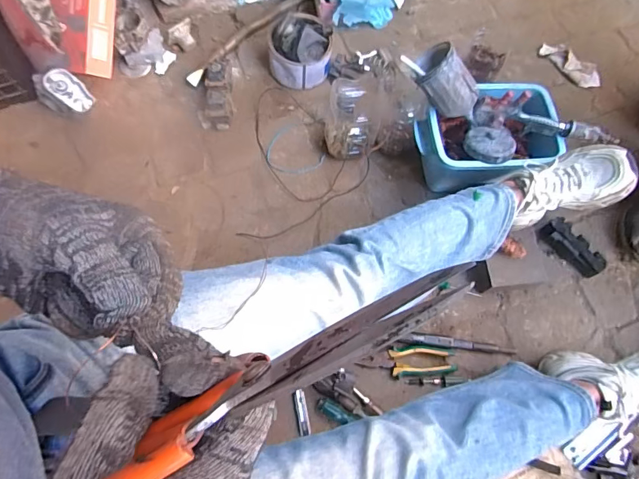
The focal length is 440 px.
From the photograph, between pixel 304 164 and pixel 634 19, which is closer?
pixel 304 164

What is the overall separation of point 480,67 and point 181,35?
0.717m

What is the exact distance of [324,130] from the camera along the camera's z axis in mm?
1030

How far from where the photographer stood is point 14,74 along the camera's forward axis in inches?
37.92

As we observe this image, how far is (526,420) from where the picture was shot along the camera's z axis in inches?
25.01

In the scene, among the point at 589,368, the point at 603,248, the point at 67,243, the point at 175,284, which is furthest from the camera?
the point at 603,248

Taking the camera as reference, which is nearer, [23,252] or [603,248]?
[23,252]

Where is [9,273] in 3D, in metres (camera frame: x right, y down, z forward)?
(-0.169, 0.018, 0.242)

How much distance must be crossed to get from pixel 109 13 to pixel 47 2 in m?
0.123

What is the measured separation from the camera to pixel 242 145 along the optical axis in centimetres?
101.9

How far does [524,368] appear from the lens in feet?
2.527

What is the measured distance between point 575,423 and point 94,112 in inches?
45.49

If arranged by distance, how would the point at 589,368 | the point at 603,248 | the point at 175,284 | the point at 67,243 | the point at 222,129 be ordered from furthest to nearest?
the point at 222,129 → the point at 603,248 → the point at 589,368 → the point at 175,284 → the point at 67,243

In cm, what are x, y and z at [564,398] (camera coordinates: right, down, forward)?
(37.4, 24.3, 67.6)

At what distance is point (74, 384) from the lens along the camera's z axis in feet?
1.160

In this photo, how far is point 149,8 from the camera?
1164 mm

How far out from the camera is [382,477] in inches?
19.43

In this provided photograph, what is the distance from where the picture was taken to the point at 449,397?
0.685 m

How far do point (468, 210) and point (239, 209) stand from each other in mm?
480

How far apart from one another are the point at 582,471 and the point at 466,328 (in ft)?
0.958

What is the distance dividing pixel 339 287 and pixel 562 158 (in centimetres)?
48.7

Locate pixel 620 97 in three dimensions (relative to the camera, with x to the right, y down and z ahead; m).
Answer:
(0.721, -0.341, 1.061)

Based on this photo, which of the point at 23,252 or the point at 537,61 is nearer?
the point at 23,252
